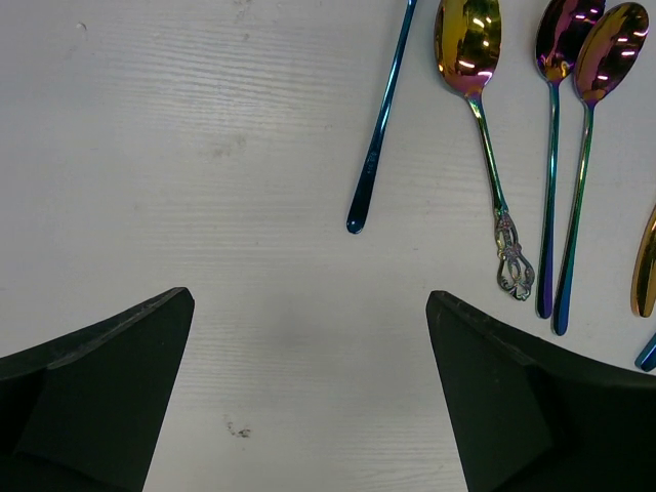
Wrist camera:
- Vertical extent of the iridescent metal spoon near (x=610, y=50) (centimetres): 3
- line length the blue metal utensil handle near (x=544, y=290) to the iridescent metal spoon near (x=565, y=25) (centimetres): 16
